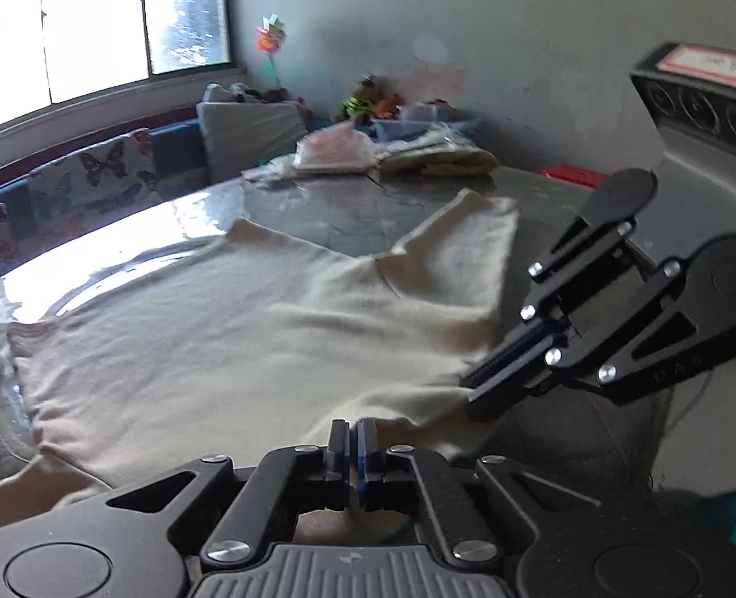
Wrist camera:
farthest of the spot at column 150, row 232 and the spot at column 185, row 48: The spot at column 185, row 48
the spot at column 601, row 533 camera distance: 56 millimeters
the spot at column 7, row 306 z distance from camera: 364 millimeters
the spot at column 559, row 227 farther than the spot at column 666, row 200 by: 286 millimeters
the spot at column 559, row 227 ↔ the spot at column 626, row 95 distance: 1360 millimeters
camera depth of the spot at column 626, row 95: 1279 millimeters
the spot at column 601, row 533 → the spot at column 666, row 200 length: 165 millimeters
